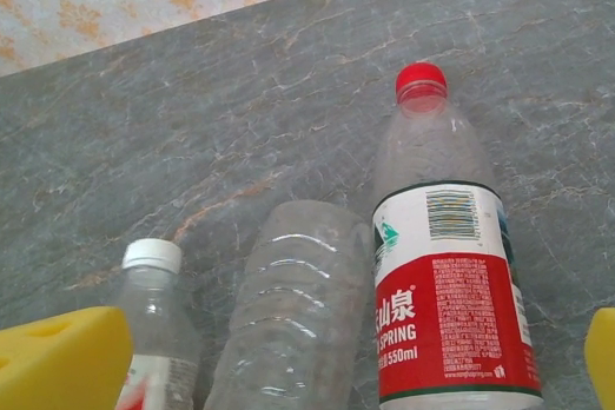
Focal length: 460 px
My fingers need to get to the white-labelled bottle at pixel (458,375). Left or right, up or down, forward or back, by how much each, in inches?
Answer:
right 1.4 / down 2.8 / forward 1.8
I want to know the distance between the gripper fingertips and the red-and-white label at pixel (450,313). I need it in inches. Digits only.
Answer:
3.9
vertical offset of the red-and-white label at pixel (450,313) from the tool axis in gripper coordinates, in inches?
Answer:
down 2.5
